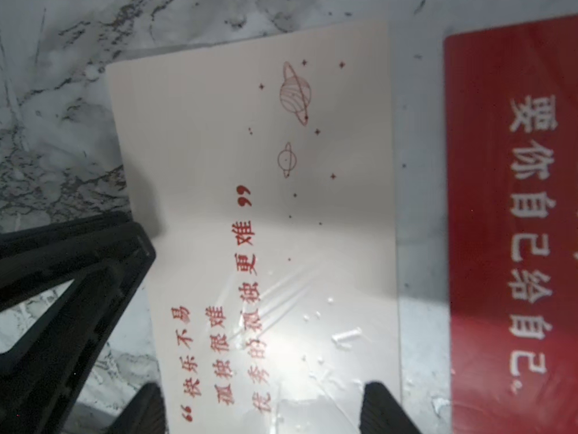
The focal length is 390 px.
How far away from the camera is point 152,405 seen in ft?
0.290

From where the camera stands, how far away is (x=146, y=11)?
12.4cm

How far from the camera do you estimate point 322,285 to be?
0.128 meters

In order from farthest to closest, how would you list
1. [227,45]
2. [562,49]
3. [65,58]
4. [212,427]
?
[212,427]
[65,58]
[227,45]
[562,49]

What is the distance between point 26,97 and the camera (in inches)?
5.89

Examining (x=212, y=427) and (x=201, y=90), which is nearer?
(x=201, y=90)

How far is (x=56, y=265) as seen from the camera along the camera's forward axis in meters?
0.112

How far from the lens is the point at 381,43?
0.104 metres

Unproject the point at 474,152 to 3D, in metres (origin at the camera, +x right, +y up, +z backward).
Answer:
(0.048, 0.016, -0.104)

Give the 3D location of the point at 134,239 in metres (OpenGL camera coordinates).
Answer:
(-0.055, -0.007, -0.136)

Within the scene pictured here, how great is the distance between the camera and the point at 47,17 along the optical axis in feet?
0.448

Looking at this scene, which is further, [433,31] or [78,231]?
[78,231]

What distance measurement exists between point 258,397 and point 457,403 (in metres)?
0.067

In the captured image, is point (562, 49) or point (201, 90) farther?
point (201, 90)

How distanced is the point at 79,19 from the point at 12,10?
3.4cm

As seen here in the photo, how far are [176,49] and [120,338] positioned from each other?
0.114m

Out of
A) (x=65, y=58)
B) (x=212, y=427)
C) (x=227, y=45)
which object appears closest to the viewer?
(x=227, y=45)

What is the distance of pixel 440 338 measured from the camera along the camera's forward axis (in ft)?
0.395

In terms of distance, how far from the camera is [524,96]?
9.7cm

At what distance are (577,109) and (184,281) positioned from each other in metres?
0.128

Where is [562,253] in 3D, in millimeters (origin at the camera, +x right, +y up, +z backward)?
(69, -8, -104)

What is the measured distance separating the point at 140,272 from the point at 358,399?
0.085 m

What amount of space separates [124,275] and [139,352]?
0.147 ft
